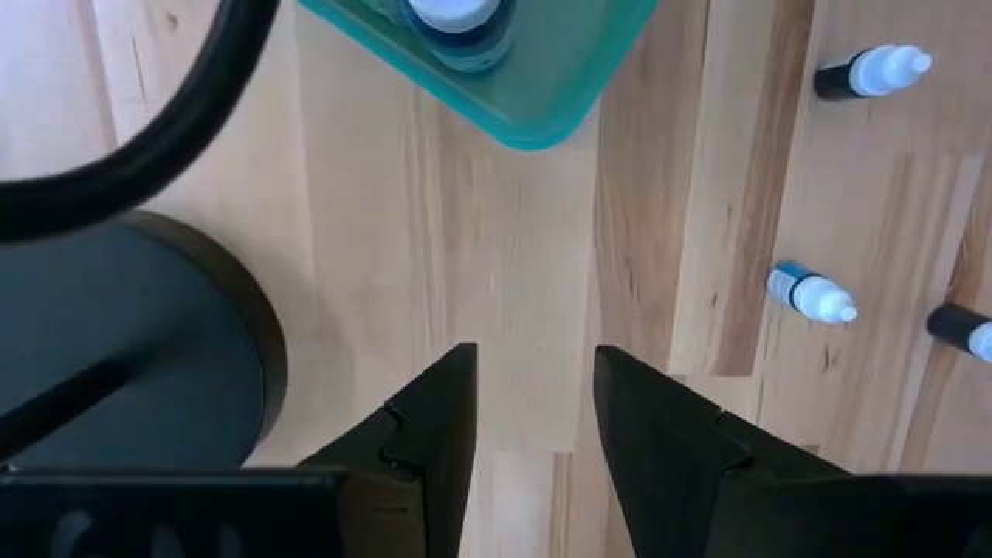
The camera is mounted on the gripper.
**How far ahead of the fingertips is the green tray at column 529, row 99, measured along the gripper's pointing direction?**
14.4 cm

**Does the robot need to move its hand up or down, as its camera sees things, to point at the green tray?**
up

